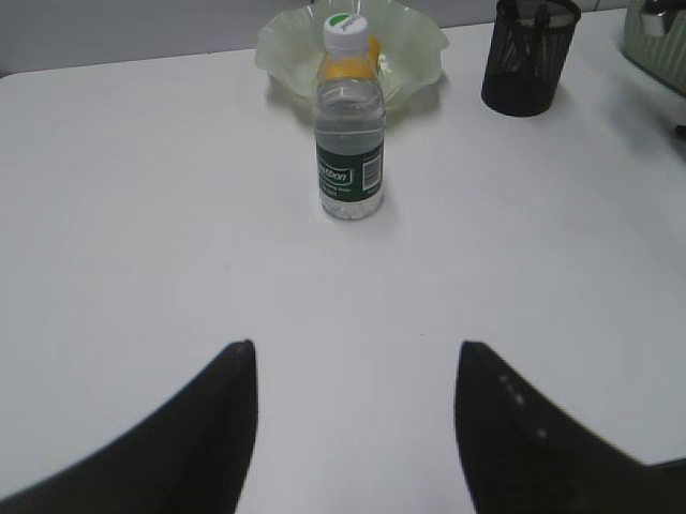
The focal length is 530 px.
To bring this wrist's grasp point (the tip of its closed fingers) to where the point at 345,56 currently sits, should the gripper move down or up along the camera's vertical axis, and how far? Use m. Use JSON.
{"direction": "up", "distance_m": 0.161}

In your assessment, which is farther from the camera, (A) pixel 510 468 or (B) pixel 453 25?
(B) pixel 453 25

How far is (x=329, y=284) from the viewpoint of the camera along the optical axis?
0.43 metres

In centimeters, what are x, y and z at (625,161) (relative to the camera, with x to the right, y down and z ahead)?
(27.9, -7.7, 52.7)

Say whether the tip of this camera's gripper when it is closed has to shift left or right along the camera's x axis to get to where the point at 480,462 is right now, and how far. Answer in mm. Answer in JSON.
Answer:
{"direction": "right", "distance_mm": 24}

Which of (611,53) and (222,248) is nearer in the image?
(222,248)

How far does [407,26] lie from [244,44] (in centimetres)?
20.8

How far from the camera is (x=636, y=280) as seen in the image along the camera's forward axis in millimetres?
430

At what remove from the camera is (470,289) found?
1.396ft

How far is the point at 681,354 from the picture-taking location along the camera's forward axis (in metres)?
0.39

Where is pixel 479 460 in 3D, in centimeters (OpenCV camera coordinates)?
(2.6, 4.3, 10.2)

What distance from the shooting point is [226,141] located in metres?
0.56

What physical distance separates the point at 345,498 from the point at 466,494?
0.243 ft

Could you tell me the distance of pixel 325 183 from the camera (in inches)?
17.85

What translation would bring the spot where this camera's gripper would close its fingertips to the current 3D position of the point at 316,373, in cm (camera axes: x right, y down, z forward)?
(-2.1, 6.5, 25.8)

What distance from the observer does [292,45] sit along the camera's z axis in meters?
0.63

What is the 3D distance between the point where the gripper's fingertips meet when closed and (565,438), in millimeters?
52

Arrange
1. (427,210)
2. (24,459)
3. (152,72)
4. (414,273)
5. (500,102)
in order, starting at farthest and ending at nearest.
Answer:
(152,72) > (500,102) > (427,210) > (414,273) > (24,459)

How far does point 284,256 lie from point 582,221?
0.27 meters

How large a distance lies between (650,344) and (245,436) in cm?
37.5

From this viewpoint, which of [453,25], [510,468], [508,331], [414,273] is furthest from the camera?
[453,25]

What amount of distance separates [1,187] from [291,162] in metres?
0.28

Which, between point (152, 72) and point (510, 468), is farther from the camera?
point (152, 72)

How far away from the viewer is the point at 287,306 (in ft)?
1.37

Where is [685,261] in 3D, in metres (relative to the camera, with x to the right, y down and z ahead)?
(0.284, 0.019, 0.442)

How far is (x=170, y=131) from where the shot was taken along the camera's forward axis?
1.869ft

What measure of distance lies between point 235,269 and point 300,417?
0.464ft
